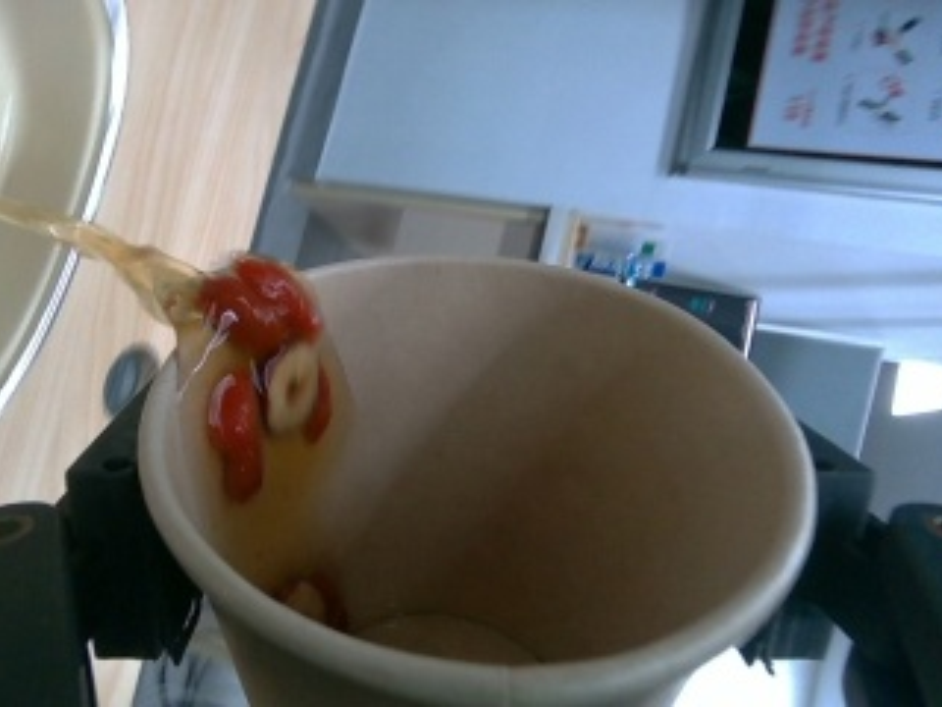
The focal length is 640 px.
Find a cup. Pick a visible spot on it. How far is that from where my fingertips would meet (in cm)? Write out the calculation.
Where the fingertips would meet: pixel (431, 390), depth: about 11.2 cm
Cup: pixel (549, 522), depth: about 11.9 cm
Forward = object depth - fingertip depth = 11.9 - 11.2 = 0.7 cm
Right of the fingertips: about 2.3 cm
Down from the fingertips: about 2.5 cm
Distance = sqrt(forward^2 + right^2 + down^2) = sqrt(0.7^2 + 2.3^2 + 2.5^2) = 3.5 cm
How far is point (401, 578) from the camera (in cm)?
14.4
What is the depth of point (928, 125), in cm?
121.8
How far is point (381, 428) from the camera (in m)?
0.12
